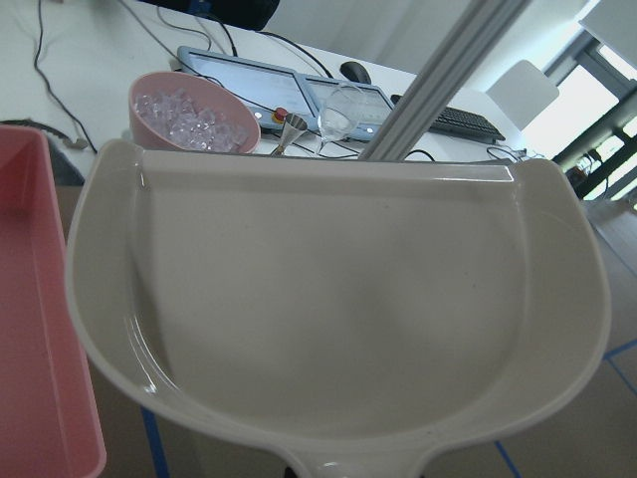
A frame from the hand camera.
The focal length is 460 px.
depth order the point at [613, 207] vs the point at [280, 330] - farther:
point at [613, 207]
3D distance between the point at [446, 348] and the point at [613, 207] (meters):
1.430
more remote of the point at [446, 348] and the point at [480, 217]:
point at [480, 217]
Euclidean distance the point at [91, 205] to the point at [480, 217] (meters):
0.200
farther item, the point at [251, 163] vs the point at [91, 205]:
point at [251, 163]
measured distance the point at [251, 163] to the point at [280, 330] (meters):
0.099
measured depth of the point at [557, 200] (meters):
0.245
